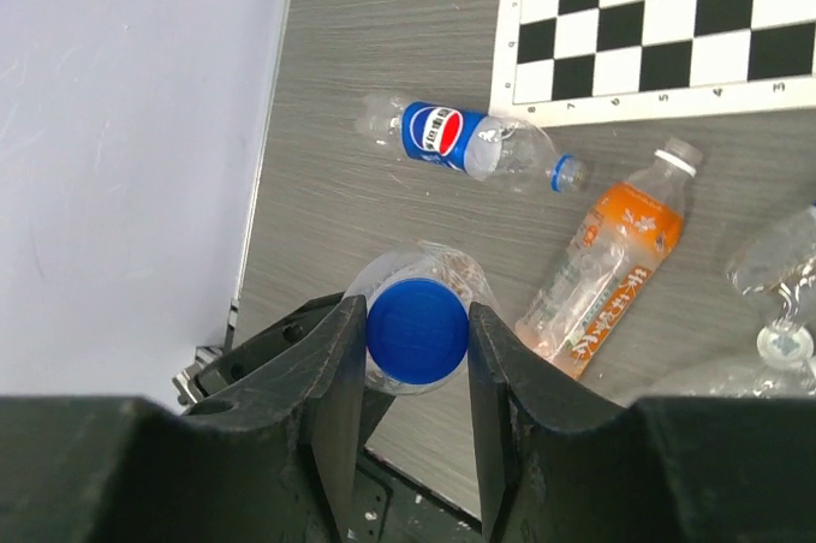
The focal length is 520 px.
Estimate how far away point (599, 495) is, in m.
0.048
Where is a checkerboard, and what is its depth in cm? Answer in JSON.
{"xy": [631, 43], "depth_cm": 41.0}
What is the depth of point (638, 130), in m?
0.405
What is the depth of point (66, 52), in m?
0.573
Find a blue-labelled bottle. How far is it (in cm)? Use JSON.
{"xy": [811, 263], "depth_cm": 28.7}
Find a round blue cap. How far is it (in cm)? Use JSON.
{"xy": [418, 335], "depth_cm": 14.3}
